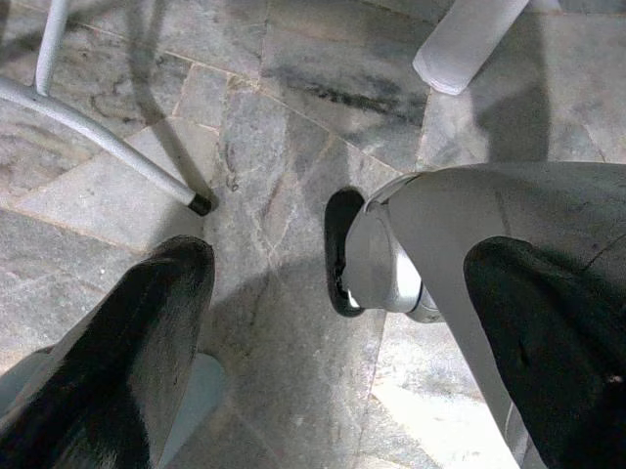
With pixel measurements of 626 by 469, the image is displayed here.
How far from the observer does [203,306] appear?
0.097 m

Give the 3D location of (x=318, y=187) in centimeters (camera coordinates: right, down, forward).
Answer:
(0.2, -7.4, 60.7)

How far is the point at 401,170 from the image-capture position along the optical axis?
23.86 inches

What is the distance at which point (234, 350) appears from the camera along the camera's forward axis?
0.618 m

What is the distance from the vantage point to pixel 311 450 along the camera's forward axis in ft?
2.051

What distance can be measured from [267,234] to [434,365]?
1.092 feet

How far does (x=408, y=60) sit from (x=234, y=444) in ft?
2.164

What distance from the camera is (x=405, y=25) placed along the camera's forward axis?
597mm

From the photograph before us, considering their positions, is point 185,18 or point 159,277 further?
point 185,18

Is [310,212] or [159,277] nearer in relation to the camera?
[159,277]

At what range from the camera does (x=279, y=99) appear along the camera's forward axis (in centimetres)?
60.1

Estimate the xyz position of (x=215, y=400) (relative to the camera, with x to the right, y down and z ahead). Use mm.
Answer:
(-153, 250, 596)

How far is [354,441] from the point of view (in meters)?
0.624

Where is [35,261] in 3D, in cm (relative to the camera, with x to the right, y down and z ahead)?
(-44.3, 4.1, 61.6)

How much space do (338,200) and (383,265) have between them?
0.339m

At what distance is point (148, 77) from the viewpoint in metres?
0.600

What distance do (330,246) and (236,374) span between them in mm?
250

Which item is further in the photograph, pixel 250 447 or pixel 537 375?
pixel 250 447

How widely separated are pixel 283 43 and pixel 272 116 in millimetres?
112

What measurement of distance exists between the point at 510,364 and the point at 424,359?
572 millimetres

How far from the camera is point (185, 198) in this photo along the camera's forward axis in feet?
1.869
